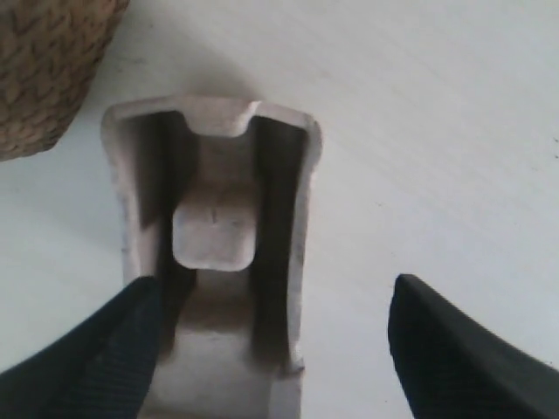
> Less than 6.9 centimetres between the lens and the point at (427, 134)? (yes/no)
no
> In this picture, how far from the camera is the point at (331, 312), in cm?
The depth is 19.1 centimetres.
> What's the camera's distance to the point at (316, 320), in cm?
It's about 19.3 centimetres away.
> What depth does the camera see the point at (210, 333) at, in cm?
That's 14.8 centimetres.
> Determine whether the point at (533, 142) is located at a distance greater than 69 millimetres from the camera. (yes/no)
yes
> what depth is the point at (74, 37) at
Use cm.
The camera is 12.1 centimetres from the point at (74, 37).
